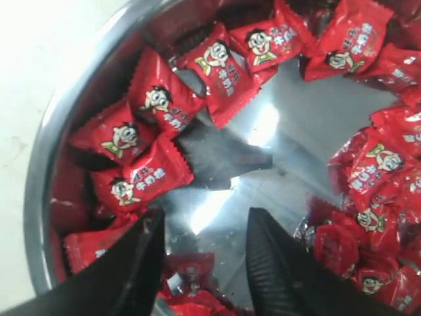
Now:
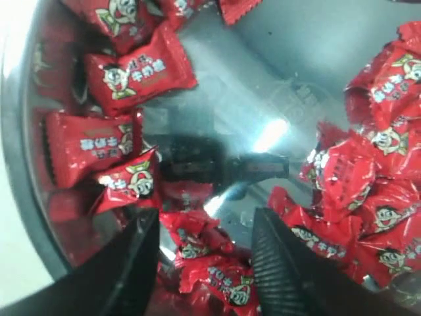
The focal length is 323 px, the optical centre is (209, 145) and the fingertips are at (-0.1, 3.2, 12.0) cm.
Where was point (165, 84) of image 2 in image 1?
[166, 186]
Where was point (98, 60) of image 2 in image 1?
[105, 177]
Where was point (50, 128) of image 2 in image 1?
[69, 248]
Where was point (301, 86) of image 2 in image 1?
[290, 170]
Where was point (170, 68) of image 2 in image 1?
[169, 173]
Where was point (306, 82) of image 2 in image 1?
[294, 166]
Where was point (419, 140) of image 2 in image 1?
[394, 219]
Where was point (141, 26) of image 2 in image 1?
[141, 144]
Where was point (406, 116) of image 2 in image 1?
[382, 195]
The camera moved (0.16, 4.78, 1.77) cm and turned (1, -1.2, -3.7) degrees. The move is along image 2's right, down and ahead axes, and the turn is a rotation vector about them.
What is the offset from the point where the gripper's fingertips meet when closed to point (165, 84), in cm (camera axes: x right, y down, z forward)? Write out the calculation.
In image 1: (166, 186)
Lens distortion: small
Without the rotation = (166, 186) rotated by (-1, 1.2, 3.7) degrees = (170, 189)
Shift in y = 189 - 84 = 105 px
Pixels from centre = 189 - 145 = 44 px
Depth = (focal length * move down - pixels from centre * move ahead) / shift = (323 * 4.78 - 44 * 1.77) / 105 = (1543.94 - 77.88) / 105 = 1466.06 / 105 = 14.0 cm
Right of the camera = (x - centre x) * depth / focal length = (165 - 209) * 14.0 / 323 = -1.9 cm
Down from the camera = (y - centre y) * depth / focal length = (84 - 145) * 14.0 / 323 = -2.6 cm
Offset = (right, down, depth) - fingertips = (-1.9, -2.6, 14.0) - (-0.1, 3.2, 12.0) = (-1.8, -5.8, 2.0) cm
Would closing now pinch that exact spot? no
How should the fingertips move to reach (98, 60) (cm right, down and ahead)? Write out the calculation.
In image 1: (105, 177)
Lens distortion: small
Without the rotation = (105, 177) rotated by (-1, 1.2, 3.7) degrees = (110, 176)
Shift in y = 176 - 60 = 116 px
Pixels from centre = 176 - 145 = 31 px
Depth = (focal length * move down - pixels from centre * move ahead) / shift = (323 * 4.78 - 31 * 1.77) / 116 = (1543.94 - 54.87) / 116 = 1489.07 / 116 = 12.8 cm
Right of the camera = (x - centre x) * depth / focal length = (98 - 209) * 12.8 / 323 = -4.4 cm
Down from the camera = (y - centre y) * depth / focal length = (60 - 145) * 12.8 / 323 = -3.4 cm
Offset = (right, down, depth) - fingertips = (-4.4, -3.4, 12.8) - (-0.1, 3.2, 12.0) = (-4.3, -6.6, 0.8) cm
Would closing now pinch that exact spot? no
